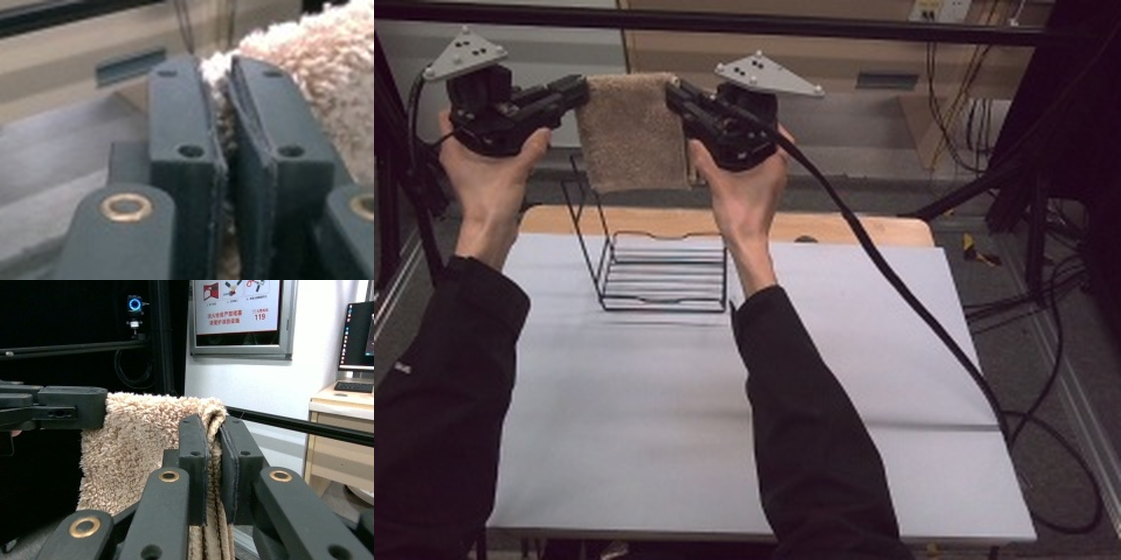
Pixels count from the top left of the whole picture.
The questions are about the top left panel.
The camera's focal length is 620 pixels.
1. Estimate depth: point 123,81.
161 centimeters
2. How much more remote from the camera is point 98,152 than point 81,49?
44 centimeters
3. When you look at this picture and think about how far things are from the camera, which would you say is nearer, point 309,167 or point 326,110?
point 309,167
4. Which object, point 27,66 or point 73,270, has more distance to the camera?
point 27,66
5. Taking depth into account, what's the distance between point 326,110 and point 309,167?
5 centimeters
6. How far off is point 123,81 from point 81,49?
17 centimeters
